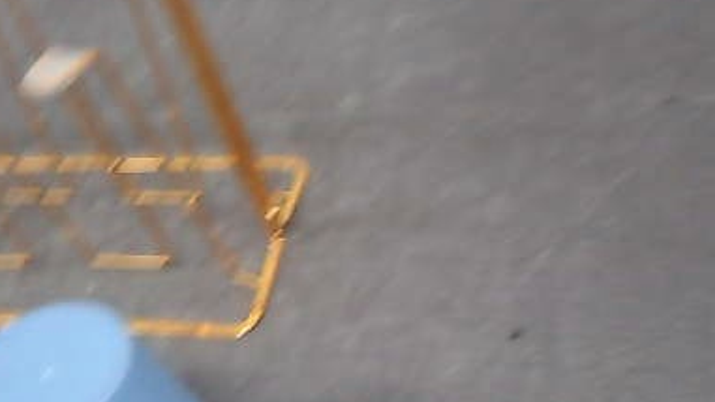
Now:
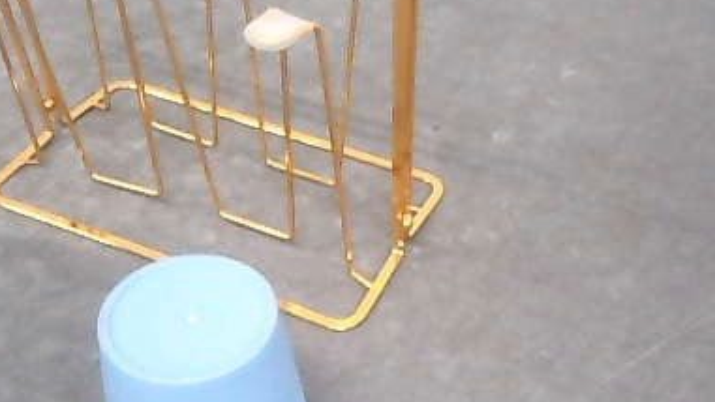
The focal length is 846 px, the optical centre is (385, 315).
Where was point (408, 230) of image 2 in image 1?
[277, 220]
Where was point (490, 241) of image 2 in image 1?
[364, 204]
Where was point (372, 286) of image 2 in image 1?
[260, 283]
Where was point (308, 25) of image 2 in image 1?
[89, 54]
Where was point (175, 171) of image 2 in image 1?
[41, 236]
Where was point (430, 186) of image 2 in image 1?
[294, 170]
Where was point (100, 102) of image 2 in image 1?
out of view
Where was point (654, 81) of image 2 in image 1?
[482, 3]
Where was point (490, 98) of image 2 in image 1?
[331, 68]
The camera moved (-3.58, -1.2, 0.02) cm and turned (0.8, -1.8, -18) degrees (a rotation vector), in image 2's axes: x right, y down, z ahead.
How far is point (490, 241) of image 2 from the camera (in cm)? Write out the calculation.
In image 1: (364, 204)
Lens distortion: small
With the camera's turn undone = (364, 204) rotated by (-0.8, 1.8, 18) degrees = (424, 219)
Parallax in x = 424 - 490 = -66 px
Pixels from centre = 424 - 385 = 39 px
Depth = (focal length · move right - pixels from centre · move ahead) / parallax = (846 · (-3.58) - 39 · 0.02) / (-66) = (-3028.68 - 0.78) / (-66) = -3029.46 / (-66) = 45.9 cm
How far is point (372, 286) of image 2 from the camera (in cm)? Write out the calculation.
In image 1: (260, 283)
Lens distortion: small
With the camera's turn undone = (260, 283) rotated by (-0.8, 1.8, 18) degrees = (301, 262)
Parallax in x = 301 - 372 = -71 px
Pixels from centre = 301 - 385 = -84 px
Depth = (focal length · move right - pixels from centre · move ahead) / parallax = (846 · (-3.58) - (-84) · 0.02) / (-71) = (-3028.68 - (-1.68)) / (-71) = -3027 / (-71) = 42.6 cm
